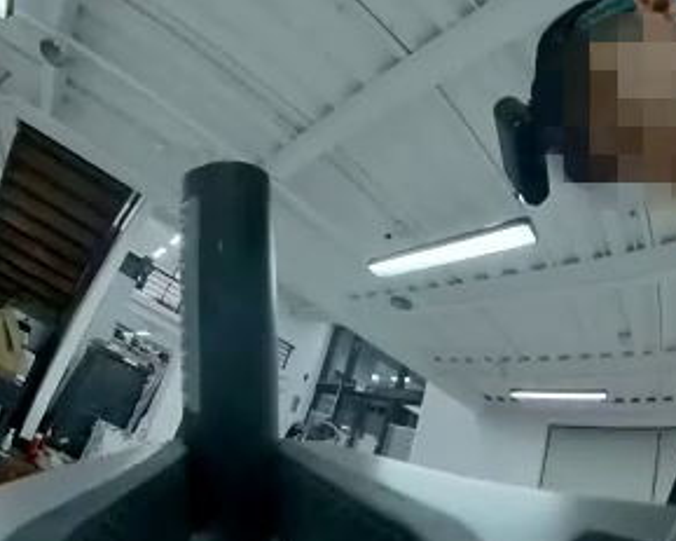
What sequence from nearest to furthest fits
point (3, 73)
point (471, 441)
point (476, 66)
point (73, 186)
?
point (476, 66) → point (3, 73) → point (73, 186) → point (471, 441)

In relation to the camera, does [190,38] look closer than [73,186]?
Yes

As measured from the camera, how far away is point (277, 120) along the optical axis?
6.785 ft

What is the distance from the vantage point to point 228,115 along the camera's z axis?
6.856 feet

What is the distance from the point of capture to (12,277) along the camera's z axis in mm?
2924

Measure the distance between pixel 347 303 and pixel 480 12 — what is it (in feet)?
10.204

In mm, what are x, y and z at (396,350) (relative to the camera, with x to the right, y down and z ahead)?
(761, 1000, 4574)

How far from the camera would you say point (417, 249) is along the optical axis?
238.6 cm

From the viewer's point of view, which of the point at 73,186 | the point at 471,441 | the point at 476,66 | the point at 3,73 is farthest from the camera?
the point at 471,441

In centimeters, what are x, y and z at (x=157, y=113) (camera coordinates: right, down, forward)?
(-121.1, -114.2, 213.3)

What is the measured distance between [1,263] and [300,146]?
370.5 centimetres

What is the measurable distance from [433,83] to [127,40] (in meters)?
1.725

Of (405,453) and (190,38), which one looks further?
(405,453)

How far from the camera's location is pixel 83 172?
2594mm

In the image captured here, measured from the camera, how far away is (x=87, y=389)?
2.125 m

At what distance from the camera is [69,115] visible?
86.78 inches

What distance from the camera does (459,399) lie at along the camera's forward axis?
18.384ft

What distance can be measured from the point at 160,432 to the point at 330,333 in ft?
17.692

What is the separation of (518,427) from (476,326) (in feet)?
9.729

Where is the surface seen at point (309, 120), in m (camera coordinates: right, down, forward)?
(-0.135, -0.890, 2.026)

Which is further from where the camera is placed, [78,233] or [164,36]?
[78,233]

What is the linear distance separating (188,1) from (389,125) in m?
1.254

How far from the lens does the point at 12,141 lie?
2142 millimetres
